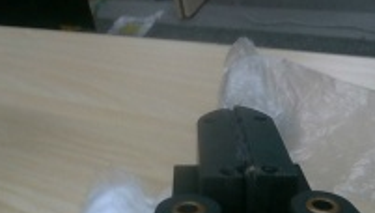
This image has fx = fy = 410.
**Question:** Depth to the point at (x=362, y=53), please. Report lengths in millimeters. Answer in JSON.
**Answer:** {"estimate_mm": 1426}

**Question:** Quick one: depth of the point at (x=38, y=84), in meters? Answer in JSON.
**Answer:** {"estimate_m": 0.432}

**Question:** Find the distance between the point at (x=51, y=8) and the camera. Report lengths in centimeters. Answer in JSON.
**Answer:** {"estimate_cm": 159.0}

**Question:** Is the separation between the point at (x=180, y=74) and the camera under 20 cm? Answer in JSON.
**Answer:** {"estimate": false}

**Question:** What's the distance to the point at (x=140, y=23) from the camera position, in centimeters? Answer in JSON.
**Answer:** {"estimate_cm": 189.2}

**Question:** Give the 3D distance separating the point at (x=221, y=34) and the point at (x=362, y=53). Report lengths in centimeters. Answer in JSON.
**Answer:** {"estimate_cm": 55.8}

